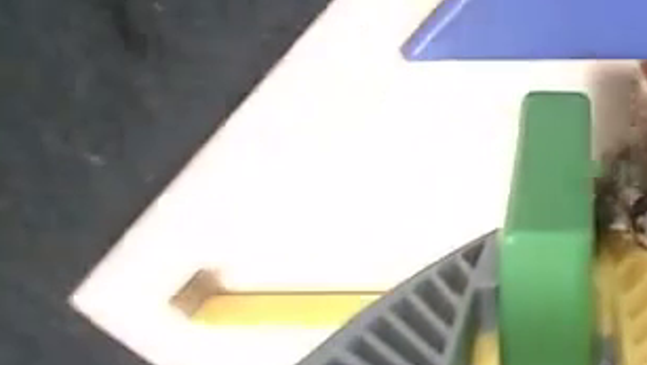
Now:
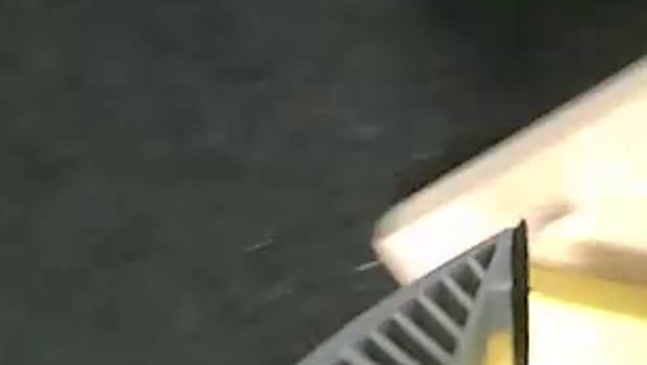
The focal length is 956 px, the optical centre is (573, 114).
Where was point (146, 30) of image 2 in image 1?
out of view
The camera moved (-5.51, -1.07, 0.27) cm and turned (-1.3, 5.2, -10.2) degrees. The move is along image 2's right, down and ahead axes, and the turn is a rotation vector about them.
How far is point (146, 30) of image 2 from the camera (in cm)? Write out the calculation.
Match in image 1: out of view, so can't triangulate
Depth ~ 12.1 cm
